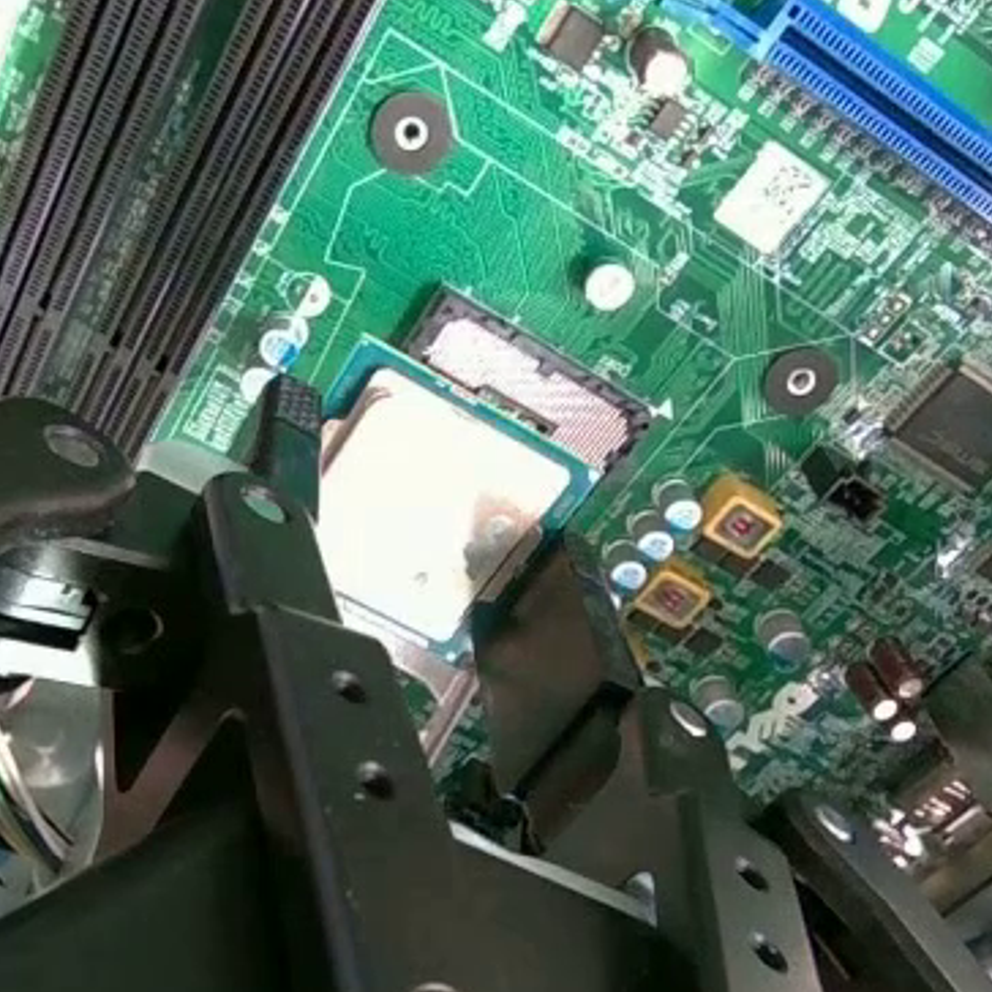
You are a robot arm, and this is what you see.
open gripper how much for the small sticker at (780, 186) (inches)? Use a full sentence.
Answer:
In reality, the small sticker at (780, 186) is 0.4in wide.
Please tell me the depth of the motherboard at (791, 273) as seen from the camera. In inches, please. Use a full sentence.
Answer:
The distance between the lens and the motherboard at (791, 273) is 6.5in.
